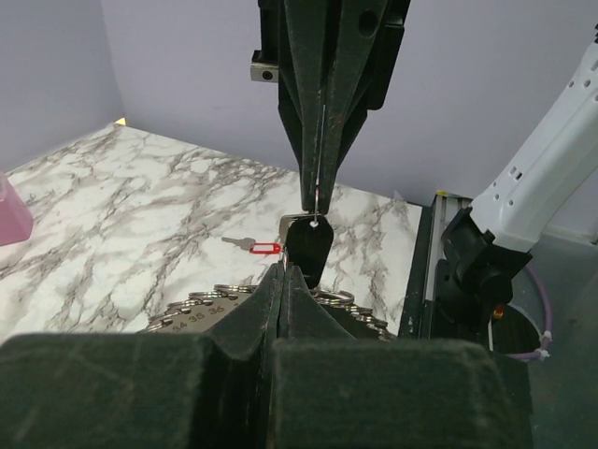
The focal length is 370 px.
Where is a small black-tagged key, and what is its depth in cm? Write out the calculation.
Location: (308, 249)
Edge pixels: (284, 242), (327, 255)
Apparent span = √((327 - 284)² + (255 - 242)²) = 45 px
Real span ≈ 2.3 cm
Depth = focal length · real span / apparent span = 370 · 2.3 / 45 = 18.9 cm
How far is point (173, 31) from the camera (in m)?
0.716
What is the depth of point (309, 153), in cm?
16.3
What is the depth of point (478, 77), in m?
0.591
